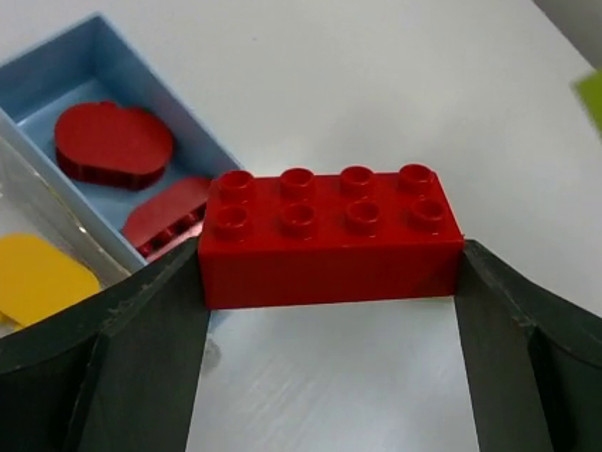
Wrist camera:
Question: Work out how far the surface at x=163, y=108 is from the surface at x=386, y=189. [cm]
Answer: Around 21.1 centimetres

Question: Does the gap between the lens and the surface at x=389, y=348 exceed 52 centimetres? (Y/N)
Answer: N

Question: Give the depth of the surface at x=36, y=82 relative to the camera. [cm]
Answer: Around 31.0 centimetres

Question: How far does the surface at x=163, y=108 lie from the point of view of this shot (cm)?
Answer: Around 32.2 centimetres

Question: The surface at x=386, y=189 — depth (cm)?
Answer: Around 14.6 centimetres

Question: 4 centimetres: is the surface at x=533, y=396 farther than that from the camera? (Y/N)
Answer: Y

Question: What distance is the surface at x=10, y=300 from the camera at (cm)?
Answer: Around 28.7 centimetres

